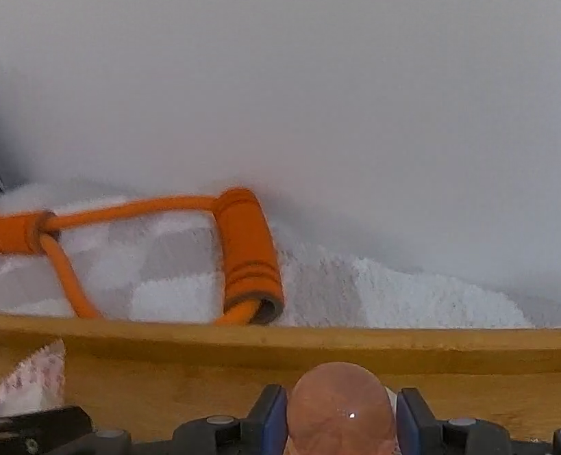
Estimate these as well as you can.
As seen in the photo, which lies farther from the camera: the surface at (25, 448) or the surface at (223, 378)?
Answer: The surface at (223, 378)
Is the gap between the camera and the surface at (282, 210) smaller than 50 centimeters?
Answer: Yes
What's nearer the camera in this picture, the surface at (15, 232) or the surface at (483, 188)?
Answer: The surface at (483, 188)
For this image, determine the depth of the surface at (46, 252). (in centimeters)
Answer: 33.3 centimeters
